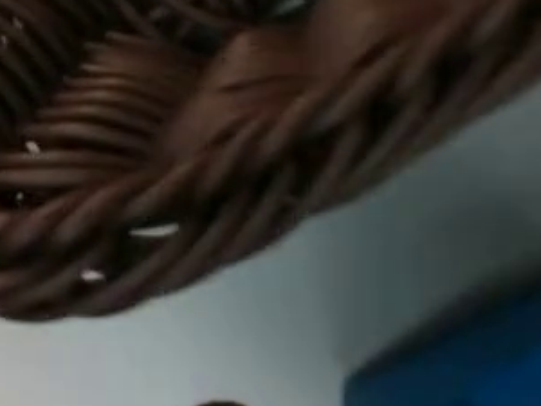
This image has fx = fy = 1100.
Order the spot at pixel (495, 183) and the spot at pixel (154, 226) by distance to the camera: which is closest?
spot at pixel (154, 226)

Can you see whether the spot at pixel (475, 11) or the spot at pixel (166, 96) is farther from the camera?
spot at pixel (166, 96)

What's the distance between the spot at pixel (495, 183) and the spot at pixel (206, 304)? Give it in centimeters. Digits only.
6

